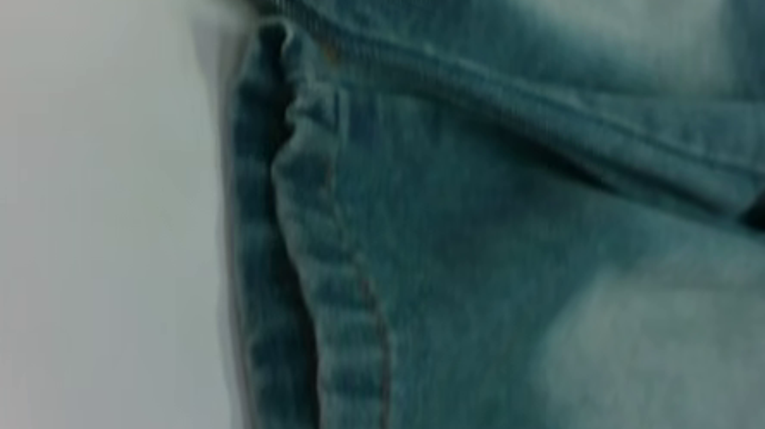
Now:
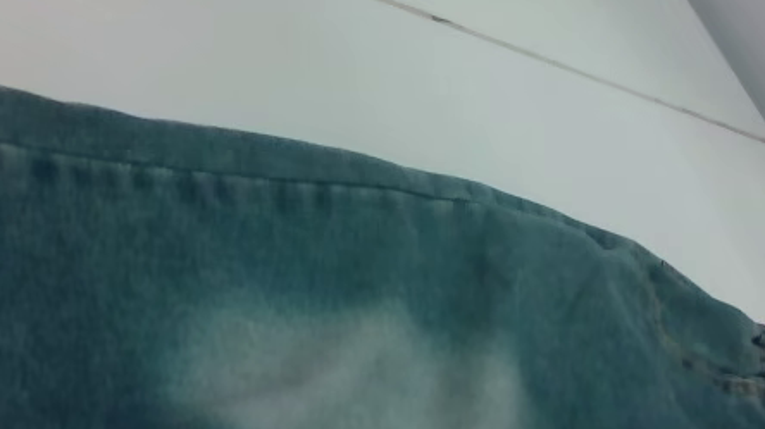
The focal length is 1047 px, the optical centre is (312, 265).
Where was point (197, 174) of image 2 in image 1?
out of view
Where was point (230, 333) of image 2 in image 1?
out of view
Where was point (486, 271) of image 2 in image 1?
out of view
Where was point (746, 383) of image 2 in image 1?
out of view
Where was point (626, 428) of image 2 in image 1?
out of view
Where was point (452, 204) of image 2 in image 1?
out of view
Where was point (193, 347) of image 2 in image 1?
out of view
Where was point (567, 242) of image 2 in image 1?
out of view
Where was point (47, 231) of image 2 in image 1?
out of view
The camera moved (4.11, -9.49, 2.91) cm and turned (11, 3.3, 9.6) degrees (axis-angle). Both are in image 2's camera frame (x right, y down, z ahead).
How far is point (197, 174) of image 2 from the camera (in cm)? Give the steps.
Same point in image 1: out of view, so can't triangulate
Depth ~ 33.8 cm
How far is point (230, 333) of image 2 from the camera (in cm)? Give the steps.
Same point in image 1: out of view, so can't triangulate
Depth ~ 31.4 cm
